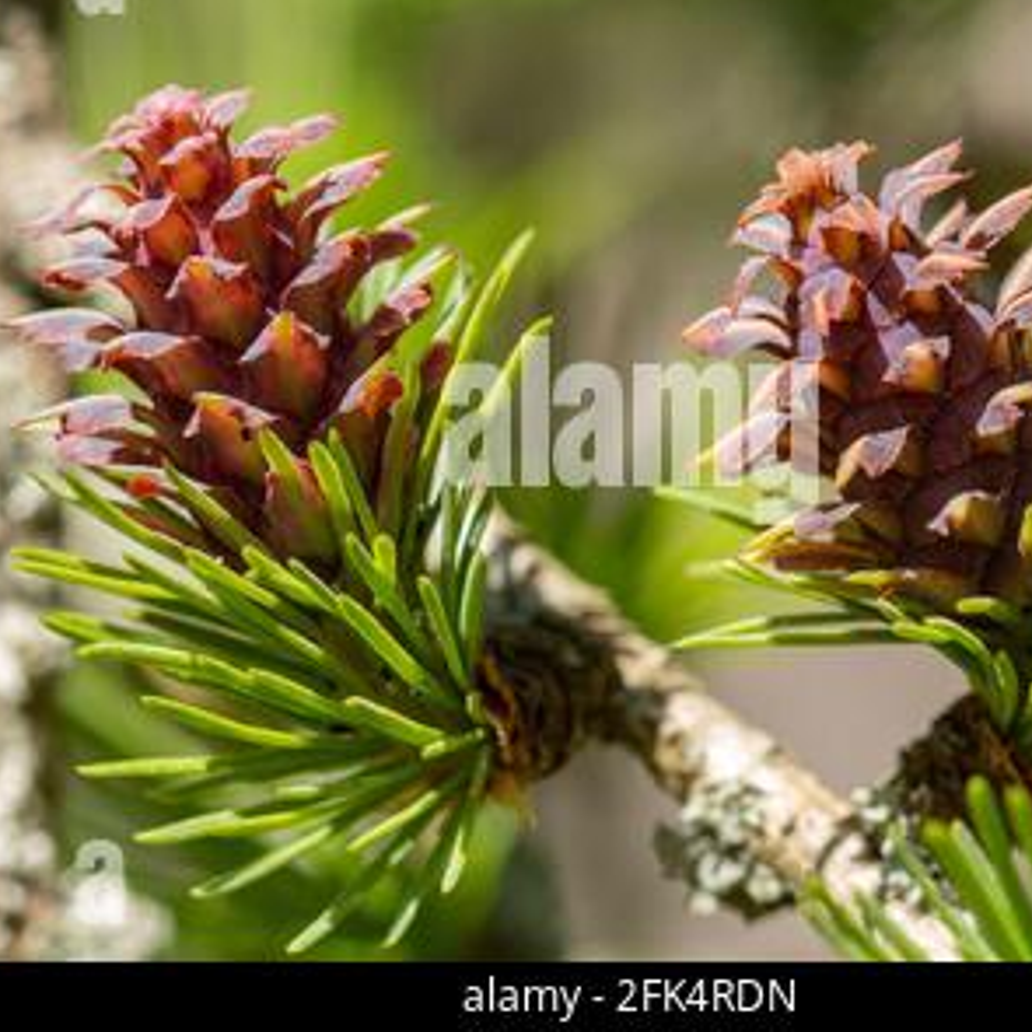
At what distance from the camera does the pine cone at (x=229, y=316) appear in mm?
About 151 mm.
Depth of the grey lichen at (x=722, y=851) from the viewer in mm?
About 167 mm.
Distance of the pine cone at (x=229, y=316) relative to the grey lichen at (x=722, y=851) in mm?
About 39 mm.
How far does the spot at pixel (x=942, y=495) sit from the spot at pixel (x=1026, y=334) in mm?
About 9 mm.
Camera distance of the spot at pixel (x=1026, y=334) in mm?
About 151 mm.
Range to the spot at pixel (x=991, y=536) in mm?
About 150 mm.
